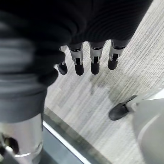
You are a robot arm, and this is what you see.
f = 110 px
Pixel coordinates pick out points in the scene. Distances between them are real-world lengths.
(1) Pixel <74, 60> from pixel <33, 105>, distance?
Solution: ~11.9 centimetres
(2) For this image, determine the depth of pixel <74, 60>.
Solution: ~17.3 centimetres
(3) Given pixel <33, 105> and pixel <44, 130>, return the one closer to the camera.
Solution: pixel <33, 105>
